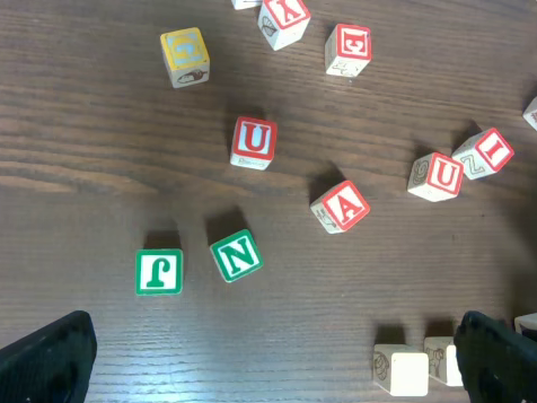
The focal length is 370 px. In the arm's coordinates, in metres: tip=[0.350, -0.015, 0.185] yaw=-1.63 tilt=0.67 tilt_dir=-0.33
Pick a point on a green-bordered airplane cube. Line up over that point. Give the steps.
Green-bordered airplane cube: pixel (236, 253)
Spot straight below the gripper: (217, 290)
Error right in the picture ≈ 0.010 m
Error up in the picture ≈ 0.028 m
Picture right, in the arm's axes = (cos(yaw), sin(yaw)) = (cos(-1.63), sin(-1.63)) = (-0.059, -0.998)
Picture up, in the arm's axes = (-sin(yaw), cos(yaw)) = (0.998, -0.059)
Move = error right × picture right + error up × picture up = 0.010 × (-0.059, -0.998) + 0.028 × (0.998, -0.059) = (0.027, -0.012) m
Goal = tip + move = (0.350, -0.015) + (0.027, -0.012) = (0.377, -0.027) m
Distance to move = √(0.027² + (-0.012)²) = 0.030 m
Lined up before the move (within 0.02 m)? 0.030 ≥ 0.02, so no
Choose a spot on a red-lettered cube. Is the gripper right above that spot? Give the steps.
Red-lettered cube: pixel (341, 208)
Spot straight below the gripper: (217, 290)
Error right in the picture ≈ 0.088 m
Error up in the picture ≈ 0.063 m
Picture right, in the arm's axes = (cos(yaw), sin(yaw)) = (cos(-1.63), sin(-1.63)) = (-0.059, -0.998)
Picture up, in the arm's axes = (-sin(yaw), cos(yaw)) = (0.998, -0.059)
Move = error right × picture right + error up × picture up = 0.088 × (-0.059, -0.998) + 0.063 × (0.998, -0.059) = (0.058, -0.092) m
Goal = tip + move = (0.350, -0.015) + (0.058, -0.092) = (0.408, -0.107) m
Distance to move = √(0.058² + (-0.092)²) = 0.109 m
Lined up (within 0.02 m)? 0.109 ≥ 0.02, so no
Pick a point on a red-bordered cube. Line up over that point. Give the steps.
Red-bordered cube: pixel (349, 46)
Spot straight below the gripper: (217, 290)
Error right in the picture ≈ 0.097 m
Error up in the picture ≈ 0.198 m
Picture right, in the arm's axes = (cos(yaw), sin(yaw)) = (cos(-1.63), sin(-1.63)) = (-0.059, -0.998)
Picture up, in the arm's axes = (-sin(yaw), cos(yaw)) = (0.998, -0.059)
Move = error right × picture right + error up × picture up = 0.097 × (-0.059, -0.998) + 0.198 × (0.998, -0.059) = (0.192, -0.108) m
Goal = tip + move = (0.350, -0.015) + (0.192, -0.108) = (0.542, -0.123) m
Distance to move = √(0.192² + (-0.108)²) = 0.220 m
Lined up before the move (within 0.02 m)? 0.220 ≥ 0.02, so no
